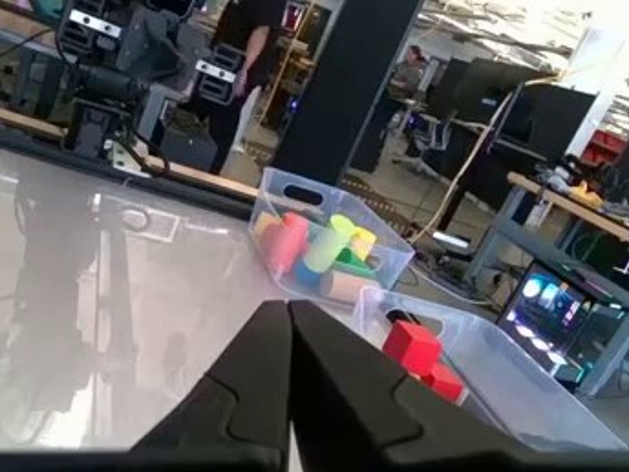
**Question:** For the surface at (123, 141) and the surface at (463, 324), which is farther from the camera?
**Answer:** the surface at (123, 141)

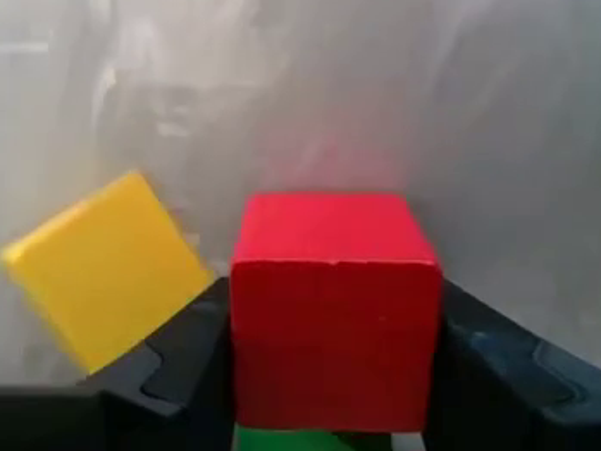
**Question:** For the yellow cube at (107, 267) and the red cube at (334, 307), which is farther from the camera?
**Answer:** the yellow cube

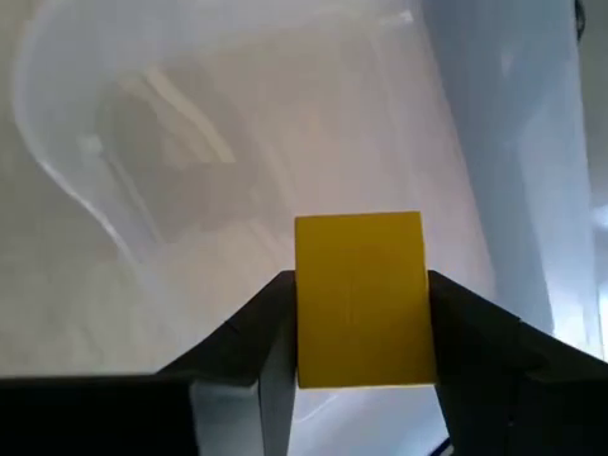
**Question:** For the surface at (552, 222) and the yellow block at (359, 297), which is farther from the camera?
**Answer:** the surface at (552, 222)

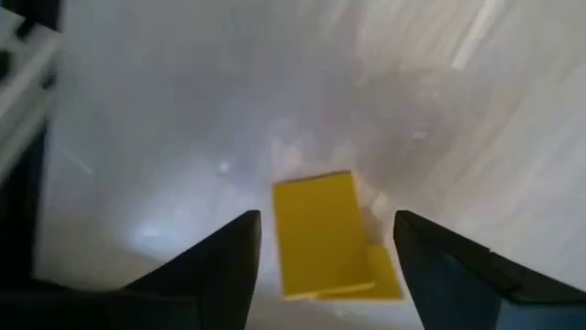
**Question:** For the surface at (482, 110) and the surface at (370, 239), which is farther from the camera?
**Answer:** the surface at (370, 239)

